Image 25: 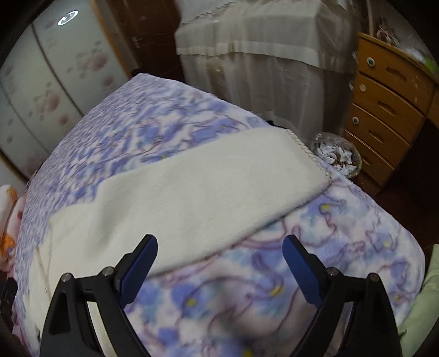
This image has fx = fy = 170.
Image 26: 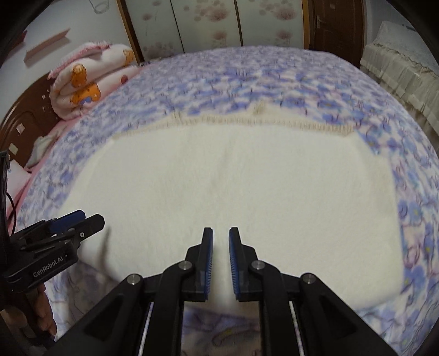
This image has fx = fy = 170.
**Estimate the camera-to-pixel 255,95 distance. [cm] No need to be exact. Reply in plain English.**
From the lens, pixel 255,95 is about 36 centimeters away.

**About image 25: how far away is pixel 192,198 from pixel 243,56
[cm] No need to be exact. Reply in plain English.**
distance from pixel 243,56 to pixel 192,198 is roughly 86 centimeters

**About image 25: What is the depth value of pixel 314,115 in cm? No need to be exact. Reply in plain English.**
Along the camera's viewing axis, pixel 314,115 is 63 centimeters out.

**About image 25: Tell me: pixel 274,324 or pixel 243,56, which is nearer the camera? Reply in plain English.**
When pixel 274,324 and pixel 243,56 are compared by distance to the camera, the closer is pixel 274,324.

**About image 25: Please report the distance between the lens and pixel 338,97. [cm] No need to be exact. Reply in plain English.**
Pixel 338,97 sits 59 centimeters from the camera.

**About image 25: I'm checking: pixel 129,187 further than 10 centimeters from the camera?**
yep

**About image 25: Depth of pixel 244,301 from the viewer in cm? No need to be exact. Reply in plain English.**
In camera coordinates, pixel 244,301 has a depth of 15 centimeters.

